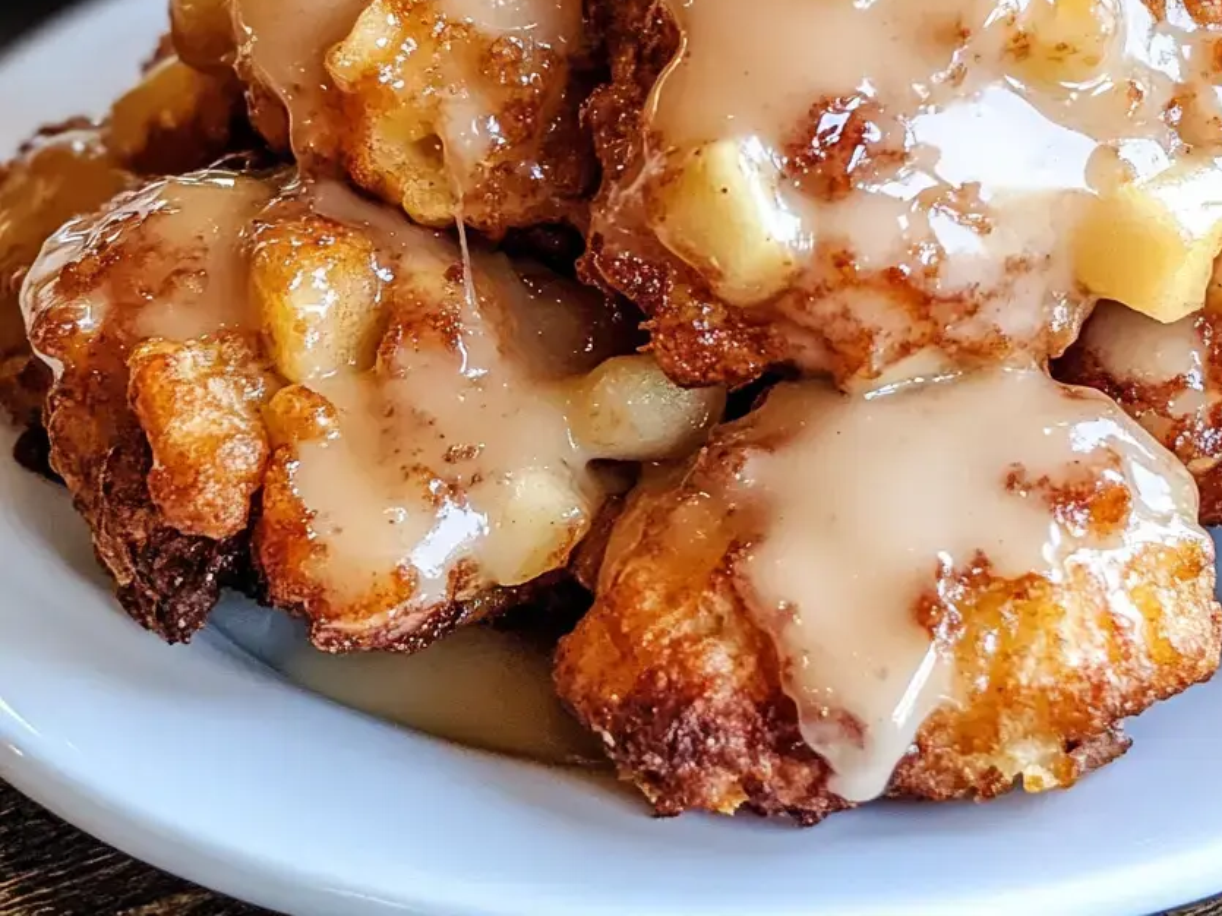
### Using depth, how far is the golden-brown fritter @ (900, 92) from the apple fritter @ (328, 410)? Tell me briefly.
That's roughly 6.5 centimetres.

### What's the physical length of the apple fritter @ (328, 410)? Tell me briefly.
Looks like 6.6 centimetres.

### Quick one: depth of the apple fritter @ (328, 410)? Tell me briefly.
I'd say 27.7 centimetres.

